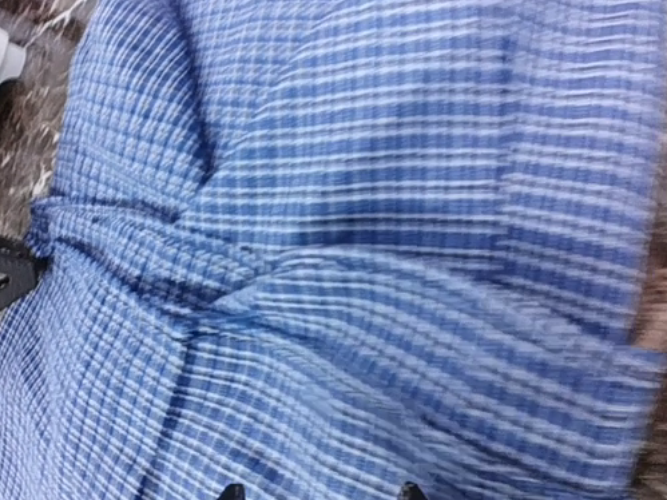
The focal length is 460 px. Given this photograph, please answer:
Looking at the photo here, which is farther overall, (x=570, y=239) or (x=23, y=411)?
(x=23, y=411)

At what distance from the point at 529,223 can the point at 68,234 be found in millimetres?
198

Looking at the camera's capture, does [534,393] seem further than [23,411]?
No

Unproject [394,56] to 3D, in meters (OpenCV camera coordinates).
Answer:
(0.017, -0.054, 0.119)

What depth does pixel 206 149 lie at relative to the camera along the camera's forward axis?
169mm

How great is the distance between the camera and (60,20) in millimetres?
302

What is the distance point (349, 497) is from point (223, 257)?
84 millimetres

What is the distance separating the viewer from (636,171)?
9.4 centimetres

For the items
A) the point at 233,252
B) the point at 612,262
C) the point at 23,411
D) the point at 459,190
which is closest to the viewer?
the point at 612,262

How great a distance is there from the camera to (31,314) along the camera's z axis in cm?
20.6

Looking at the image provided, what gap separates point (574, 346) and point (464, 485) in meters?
0.042

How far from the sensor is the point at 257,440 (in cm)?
13.0

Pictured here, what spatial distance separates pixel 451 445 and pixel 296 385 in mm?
48

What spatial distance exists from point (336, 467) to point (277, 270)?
0.059m

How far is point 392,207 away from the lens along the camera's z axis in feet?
0.407

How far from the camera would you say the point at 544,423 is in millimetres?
94

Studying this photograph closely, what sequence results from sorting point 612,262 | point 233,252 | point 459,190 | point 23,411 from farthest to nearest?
1. point 23,411
2. point 233,252
3. point 459,190
4. point 612,262

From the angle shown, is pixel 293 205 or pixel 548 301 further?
pixel 293 205

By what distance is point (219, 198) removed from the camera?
0.487 feet

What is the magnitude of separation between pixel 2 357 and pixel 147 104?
17.0 centimetres

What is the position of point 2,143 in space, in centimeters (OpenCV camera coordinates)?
(-28.5, -9.6, 31.8)

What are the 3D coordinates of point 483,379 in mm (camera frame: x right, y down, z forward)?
(36, 30, 102)

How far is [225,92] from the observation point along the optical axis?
6.62 inches
